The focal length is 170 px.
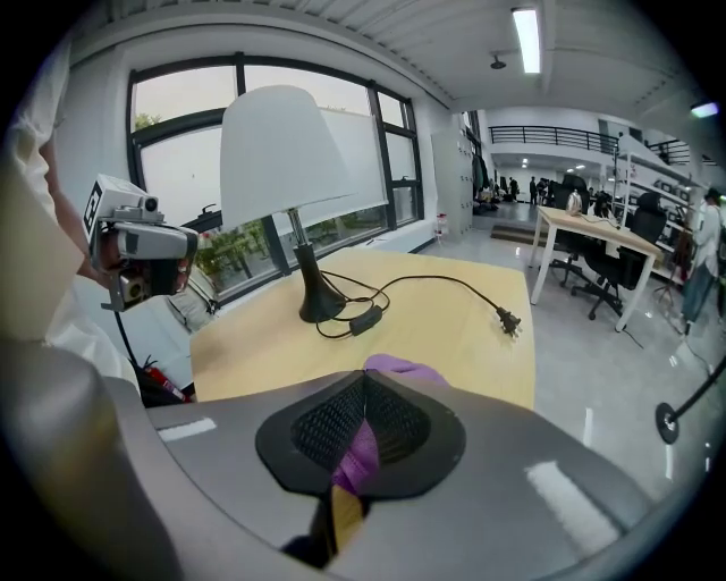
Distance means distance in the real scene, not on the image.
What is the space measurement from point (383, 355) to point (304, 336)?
0.148 m

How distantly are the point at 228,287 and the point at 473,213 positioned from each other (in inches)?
178.29

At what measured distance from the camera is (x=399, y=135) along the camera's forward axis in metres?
2.115

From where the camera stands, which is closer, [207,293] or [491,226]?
[207,293]

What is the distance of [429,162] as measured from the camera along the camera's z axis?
239.3cm

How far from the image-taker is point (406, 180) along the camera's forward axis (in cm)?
246.4

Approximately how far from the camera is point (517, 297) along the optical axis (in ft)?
0.894

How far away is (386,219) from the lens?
7.931 feet

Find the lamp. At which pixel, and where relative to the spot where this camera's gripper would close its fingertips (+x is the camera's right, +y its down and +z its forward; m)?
(277, 143), offset (-0.091, -0.212, 0.039)

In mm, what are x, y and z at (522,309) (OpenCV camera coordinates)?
(283, 42, 245)

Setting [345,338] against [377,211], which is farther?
[377,211]

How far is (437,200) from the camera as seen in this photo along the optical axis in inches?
102.52

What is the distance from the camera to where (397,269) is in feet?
1.488

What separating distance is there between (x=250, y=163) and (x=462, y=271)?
45.2 cm

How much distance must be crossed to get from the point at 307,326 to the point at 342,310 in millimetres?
71

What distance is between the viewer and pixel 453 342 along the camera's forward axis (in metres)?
0.224

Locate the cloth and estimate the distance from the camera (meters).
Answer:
(398,365), 0.189 meters

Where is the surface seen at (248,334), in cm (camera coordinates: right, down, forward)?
(-23.9, 9.8, 30.5)

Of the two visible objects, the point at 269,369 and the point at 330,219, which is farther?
the point at 330,219
